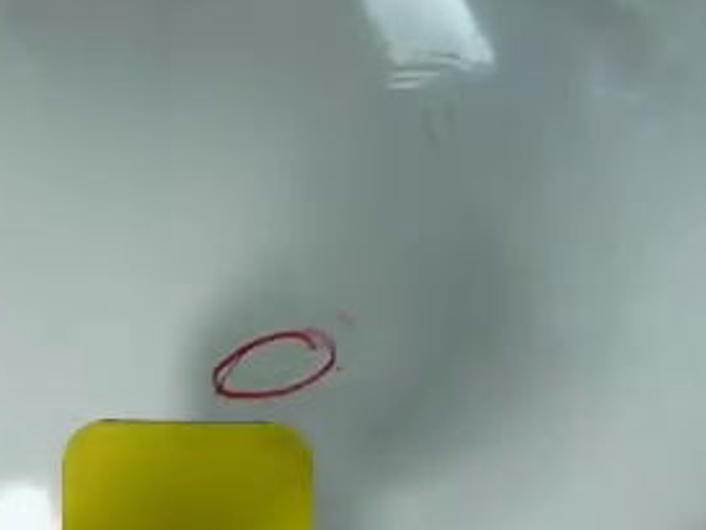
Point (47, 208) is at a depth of 6.5 inches.
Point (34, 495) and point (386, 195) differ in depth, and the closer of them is point (34, 495).
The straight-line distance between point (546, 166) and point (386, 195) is 3.1 inches.
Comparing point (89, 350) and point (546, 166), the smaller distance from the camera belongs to point (89, 350).
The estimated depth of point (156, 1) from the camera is 7.5 inches.
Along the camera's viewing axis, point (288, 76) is 7.8 inches out.
